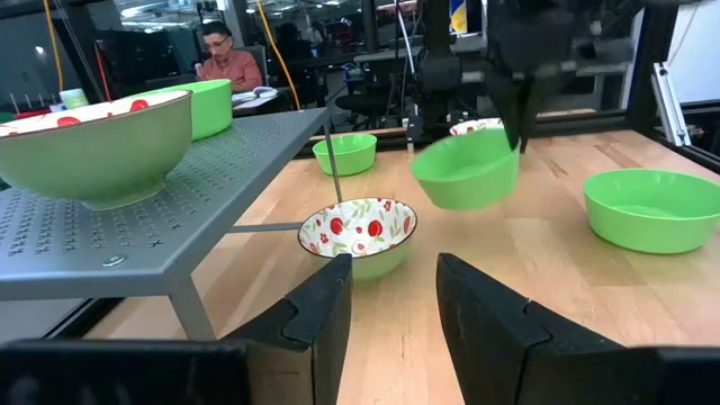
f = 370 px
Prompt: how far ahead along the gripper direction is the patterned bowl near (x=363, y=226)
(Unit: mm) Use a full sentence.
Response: The axial distance from the jaws to the patterned bowl near (x=363, y=226) is 297mm.

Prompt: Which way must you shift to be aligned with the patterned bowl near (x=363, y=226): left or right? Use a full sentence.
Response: Relative to my fingers, the patterned bowl near (x=363, y=226) is on my left.

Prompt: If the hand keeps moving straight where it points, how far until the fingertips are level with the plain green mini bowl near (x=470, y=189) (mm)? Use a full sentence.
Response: In the pointing direction, the distance still to close between the jaws and the plain green mini bowl near (x=470, y=189) is 234mm.

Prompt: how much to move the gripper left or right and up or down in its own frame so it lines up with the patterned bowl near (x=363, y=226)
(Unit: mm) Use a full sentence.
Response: The sideways and vertical offset from the gripper's axis to the patterned bowl near (x=363, y=226) is 10mm to the left and 112mm down.

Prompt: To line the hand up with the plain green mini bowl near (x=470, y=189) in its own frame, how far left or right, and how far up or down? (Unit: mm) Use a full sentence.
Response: To center the plain green mini bowl near (x=470, y=189) on the tool axis, the gripper moves 91mm to the right and 47mm down.

